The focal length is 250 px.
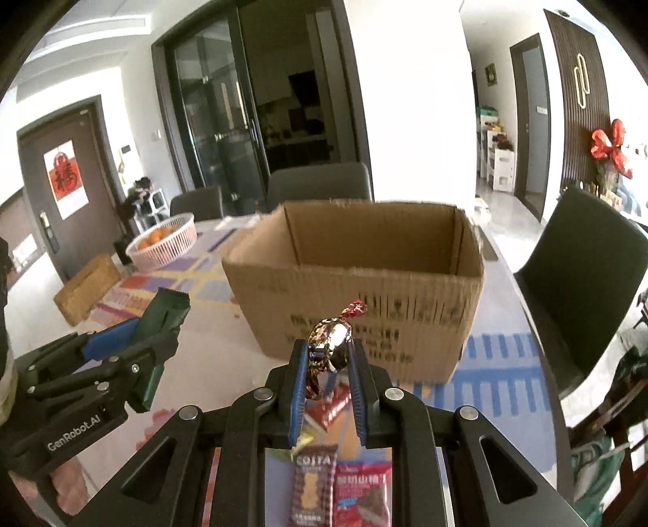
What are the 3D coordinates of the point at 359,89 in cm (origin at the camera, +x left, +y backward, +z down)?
(-16.5, -102.7, -99.4)

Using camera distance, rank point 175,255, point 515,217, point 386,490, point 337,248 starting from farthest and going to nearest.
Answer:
point 515,217, point 175,255, point 337,248, point 386,490

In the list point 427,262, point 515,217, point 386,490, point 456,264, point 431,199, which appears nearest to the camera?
point 386,490

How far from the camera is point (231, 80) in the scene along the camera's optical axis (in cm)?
122.1

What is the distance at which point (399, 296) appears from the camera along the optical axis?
17.6cm

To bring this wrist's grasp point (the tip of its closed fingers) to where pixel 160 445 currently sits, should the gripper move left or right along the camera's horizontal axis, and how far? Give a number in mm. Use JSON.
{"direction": "left", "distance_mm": 49}

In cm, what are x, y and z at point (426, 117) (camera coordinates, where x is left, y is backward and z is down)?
(-50.9, -102.5, -83.8)

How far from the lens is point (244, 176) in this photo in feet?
5.593

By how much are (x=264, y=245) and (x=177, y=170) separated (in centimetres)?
200.1

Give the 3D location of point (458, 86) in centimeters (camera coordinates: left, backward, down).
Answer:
(-66.5, -85.3, -98.2)

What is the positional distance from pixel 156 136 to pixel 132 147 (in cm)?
40.7

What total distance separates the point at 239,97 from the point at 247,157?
466 millimetres

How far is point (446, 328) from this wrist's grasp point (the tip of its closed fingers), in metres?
0.106

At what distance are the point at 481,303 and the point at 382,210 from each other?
0.207 metres

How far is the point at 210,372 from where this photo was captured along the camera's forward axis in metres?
0.303

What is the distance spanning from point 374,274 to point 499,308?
26.5cm

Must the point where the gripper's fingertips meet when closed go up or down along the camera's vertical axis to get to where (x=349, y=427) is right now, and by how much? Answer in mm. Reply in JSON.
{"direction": "down", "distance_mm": 115}

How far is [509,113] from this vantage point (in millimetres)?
2130

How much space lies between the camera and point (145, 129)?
1468 millimetres

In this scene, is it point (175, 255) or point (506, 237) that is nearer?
point (175, 255)

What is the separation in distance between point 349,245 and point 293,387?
0.270 meters

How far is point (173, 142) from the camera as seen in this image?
5.006ft

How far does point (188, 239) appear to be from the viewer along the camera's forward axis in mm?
662

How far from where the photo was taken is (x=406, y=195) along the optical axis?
52.23 inches

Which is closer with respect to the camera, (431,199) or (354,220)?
(354,220)

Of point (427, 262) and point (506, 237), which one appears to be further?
point (506, 237)

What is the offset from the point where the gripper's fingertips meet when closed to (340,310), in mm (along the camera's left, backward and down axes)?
(-10, -77, -10)
